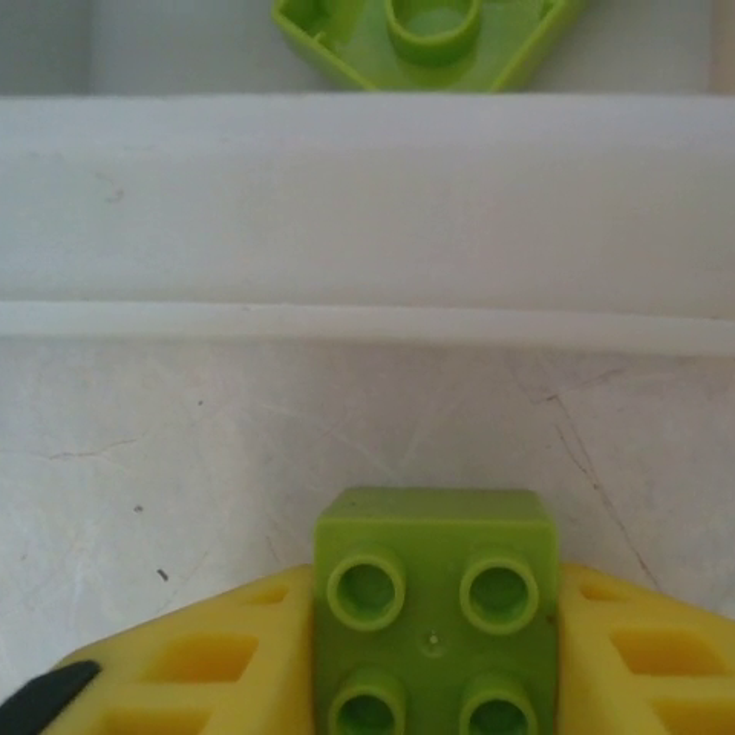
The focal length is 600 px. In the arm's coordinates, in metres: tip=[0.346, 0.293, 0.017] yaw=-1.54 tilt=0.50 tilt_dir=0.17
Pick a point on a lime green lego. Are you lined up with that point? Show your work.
Lime green lego: pixel (434, 607)
Where the gripper would land: (432, 596)
Gap right in the image: about 0.002 m
Gap up in the image: about 0.004 m
Image right, in the arm's axes = (cos(yaw), sin(yaw)) = (cos(-1.54), sin(-1.54)) = (0.031, -1.000)
Image up, in the arm's axes = (-sin(yaw), cos(yaw)) = (1.000, 0.031)
Move = gap right * image right + gap up * image up = 0.002 * (0.031, -1.000) + 0.004 * (1.000, 0.031) = (0.004, -0.002) m
Target = tip + move = (0.346, 0.293) + (0.004, -0.002) = (0.350, 0.291) m
Length of the move = sqrt(0.004^2 + (-0.002)^2) = 0.004 m
Lined up (within 0.02 m)? 0.004 < 0.02, so yes
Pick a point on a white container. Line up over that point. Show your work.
White container: pixel (400, 199)
Where the gripper would land: (432, 596)
Gap right in the image: about 0.002 m
Gap up in the image: about 0.049 m
Image right, in the arm's axes = (cos(yaw), sin(yaw)) = (cos(-1.54), sin(-1.54)) = (0.031, -1.000)
Image up, in the arm's axes = (-sin(yaw), cos(yaw)) = (1.000, 0.031)
Move = gap right * image right + gap up * image up = 0.002 * (0.031, -1.000) + 0.049 * (1.000, 0.031) = (0.049, 0.000) m
Target = tip + move = (0.346, 0.293) + (0.049, 0.000) = (0.395, 0.293) m
Length of the move = sqrt(0.049^2 + 0.000^2) = 0.049 m
Lined up already (within 0.02 m)? 0.049 >= 0.02, so no
